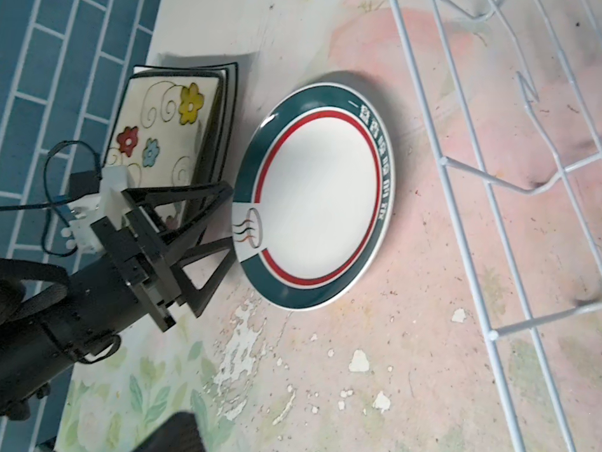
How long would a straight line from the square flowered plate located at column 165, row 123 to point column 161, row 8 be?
around 25cm

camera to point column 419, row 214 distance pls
around 35cm

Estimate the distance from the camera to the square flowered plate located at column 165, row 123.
around 58cm

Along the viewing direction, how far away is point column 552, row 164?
around 28cm

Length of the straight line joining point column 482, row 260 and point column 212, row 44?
around 47cm

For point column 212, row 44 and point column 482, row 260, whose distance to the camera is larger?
point column 212, row 44

